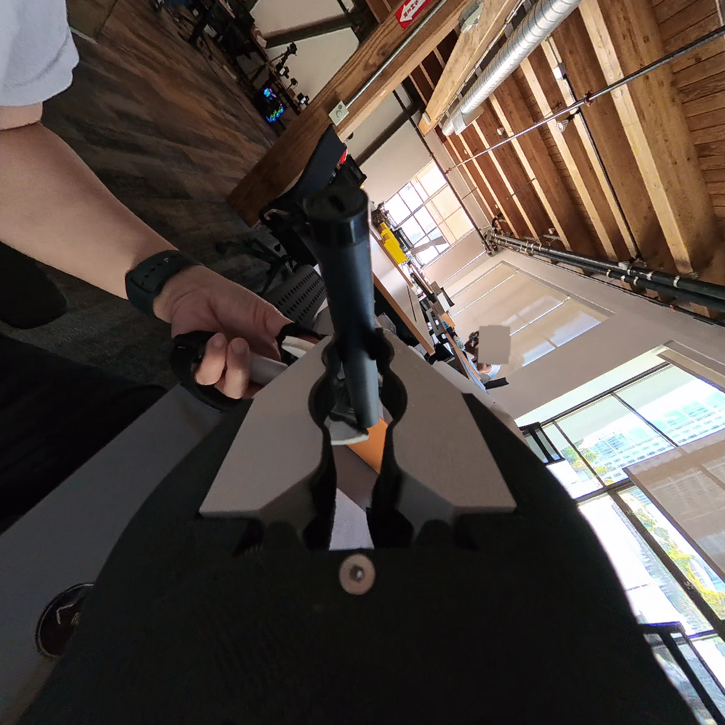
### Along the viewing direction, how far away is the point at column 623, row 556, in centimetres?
285.5 cm

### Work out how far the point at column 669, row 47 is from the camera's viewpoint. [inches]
96.6 in

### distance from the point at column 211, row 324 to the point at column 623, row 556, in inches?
161.8 in

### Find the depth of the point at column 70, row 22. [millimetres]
2001 mm

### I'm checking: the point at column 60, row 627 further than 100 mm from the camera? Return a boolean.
True

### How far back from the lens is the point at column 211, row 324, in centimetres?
24.4 cm

